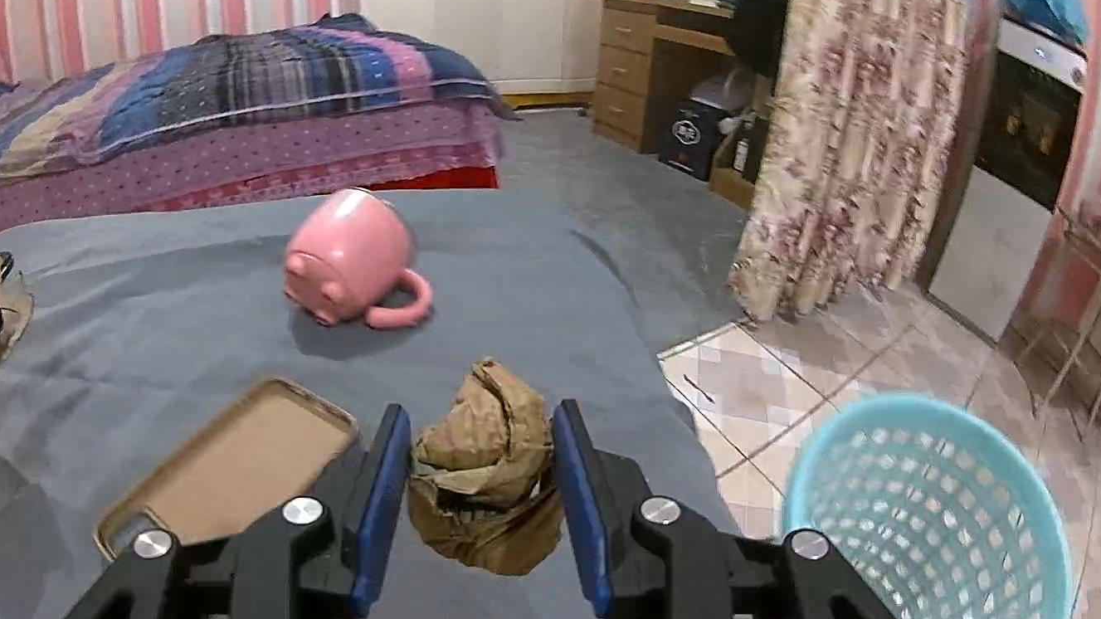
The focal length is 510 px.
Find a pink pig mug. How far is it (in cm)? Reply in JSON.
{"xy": [349, 255], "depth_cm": 31.7}
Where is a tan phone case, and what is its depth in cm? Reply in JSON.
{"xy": [275, 439], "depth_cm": 24.9}
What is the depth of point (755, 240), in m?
1.02
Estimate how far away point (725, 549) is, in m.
0.06
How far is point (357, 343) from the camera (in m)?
0.32
